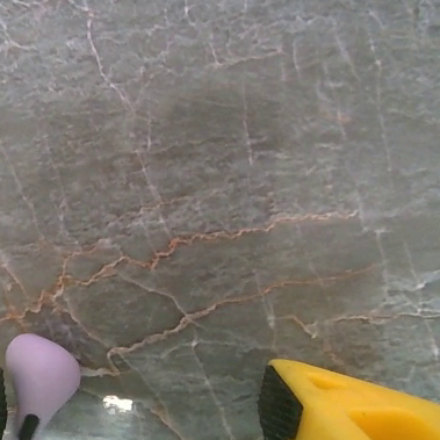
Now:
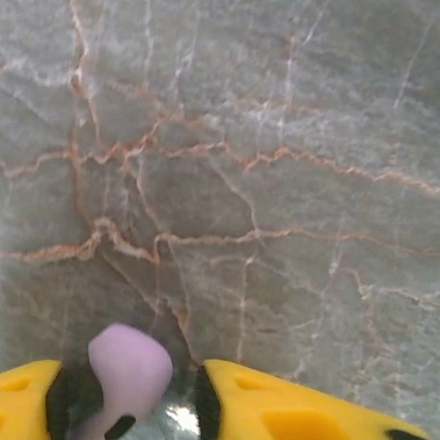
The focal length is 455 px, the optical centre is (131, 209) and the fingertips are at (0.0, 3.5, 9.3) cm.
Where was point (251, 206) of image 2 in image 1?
[172, 297]
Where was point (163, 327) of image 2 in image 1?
[150, 427]
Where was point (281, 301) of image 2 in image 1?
[240, 367]
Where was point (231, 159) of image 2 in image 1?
[136, 266]
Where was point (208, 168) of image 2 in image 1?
[121, 282]
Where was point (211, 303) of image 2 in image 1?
[180, 392]
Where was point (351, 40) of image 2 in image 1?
[184, 129]
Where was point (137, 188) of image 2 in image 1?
[74, 320]
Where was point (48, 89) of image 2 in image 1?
out of view
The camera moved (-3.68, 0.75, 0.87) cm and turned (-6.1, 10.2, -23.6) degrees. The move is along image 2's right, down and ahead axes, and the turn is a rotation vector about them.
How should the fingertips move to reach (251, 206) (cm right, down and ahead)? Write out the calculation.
Match in image 1: (172, 297)
Lens distortion: small
Without the rotation = (172, 297) rotated by (6.1, -10.2, 23.6) degrees = (64, 242)
Parallax in x = 64 - 251 = -187 px
Pixels from centre = 64 - 131 = -67 px
Depth = (focal length * move right - pixels from centre * move ahead) / parallax = (455 * (-3.68) - (-67) * 0.87) / (-187) = (-1674.4 - (-58.29)) / (-187) = -1616.11 / (-187) = 8.6 cm
Right of the camera = (x - centre x) * depth / focal length = (251 - 131) * 8.6 / 455 = 2.3 cm
Down from the camera = (y - centre y) * depth / focal length = (206 - 209) * 8.6 / 455 = -0.1 cm
Offset = (right, down, depth) - fingertips = (2.3, -0.1, 8.6) - (0.0, 3.5, 9.3) = (2.3, -3.6, -0.7) cm
Between the fingers? no
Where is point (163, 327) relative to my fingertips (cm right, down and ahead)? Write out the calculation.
Match in image 1: (150, 427)
Lens distortion: small
Without the rotation = (150, 427) rotated by (6.1, -10.2, 23.6) degrees = (-6, 349)
Parallax in x = -6 - 163 = -169 px
Pixels from centre = -6 - 131 = -137 px
Depth = (focal length * move right - pixels from centre * move ahead) / parallax = (455 * (-3.68) - (-137) * 0.87) / (-169) = (-1674.4 - (-119.19)) / (-169) = -1555.21 / (-169) = 9.2 cm
Right of the camera = (x - centre x) * depth / focal length = (163 - 131) * 9.2 / 455 = 0.6 cm
Down from the camera = (y - centre y) * depth / focal length = (327 - 209) * 9.2 / 455 = 2.4 cm
Offset = (right, down, depth) - fingertips = (0.6, 2.4, 9.2) - (0.0, 3.5, 9.3) = (0.6, -1.1, -0.1) cm
Between the fingers? maybe
